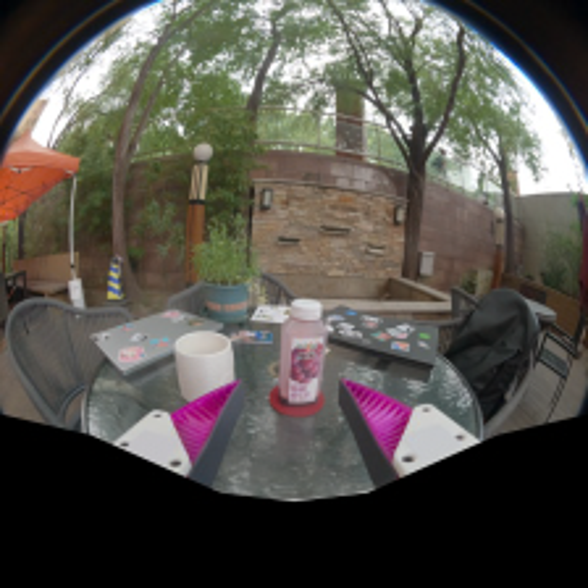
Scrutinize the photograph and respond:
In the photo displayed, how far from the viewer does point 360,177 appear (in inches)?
127.16

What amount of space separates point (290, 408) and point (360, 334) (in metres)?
0.309

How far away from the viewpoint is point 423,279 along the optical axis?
3.770 meters

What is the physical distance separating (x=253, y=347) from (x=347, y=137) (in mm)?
3848

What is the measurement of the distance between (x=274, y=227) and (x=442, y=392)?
315.1 centimetres

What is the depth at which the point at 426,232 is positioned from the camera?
139.10 inches

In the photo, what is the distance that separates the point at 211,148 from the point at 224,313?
96.85 inches

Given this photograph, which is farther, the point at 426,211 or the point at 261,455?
the point at 426,211

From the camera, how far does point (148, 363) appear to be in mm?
366

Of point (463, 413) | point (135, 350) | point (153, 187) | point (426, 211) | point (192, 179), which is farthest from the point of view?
point (426, 211)

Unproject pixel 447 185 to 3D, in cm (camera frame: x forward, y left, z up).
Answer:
(333.8, -296.1, 209.1)

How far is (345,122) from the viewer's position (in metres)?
2.993

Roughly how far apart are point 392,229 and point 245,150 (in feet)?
8.336

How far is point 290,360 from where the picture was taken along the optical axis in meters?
0.298

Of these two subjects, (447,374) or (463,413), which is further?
(447,374)

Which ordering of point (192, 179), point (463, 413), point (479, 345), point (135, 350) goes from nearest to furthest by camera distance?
1. point (463, 413)
2. point (135, 350)
3. point (479, 345)
4. point (192, 179)

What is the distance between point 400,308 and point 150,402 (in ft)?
6.623

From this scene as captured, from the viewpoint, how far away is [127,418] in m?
0.227

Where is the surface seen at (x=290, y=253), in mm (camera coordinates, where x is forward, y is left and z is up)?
(3338, 78, 576)

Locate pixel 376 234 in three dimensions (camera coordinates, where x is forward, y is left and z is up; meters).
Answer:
(3.417, -1.293, 0.917)

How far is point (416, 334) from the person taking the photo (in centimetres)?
56.5

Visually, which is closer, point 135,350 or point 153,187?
point 135,350

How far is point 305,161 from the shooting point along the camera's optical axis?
3.087 metres
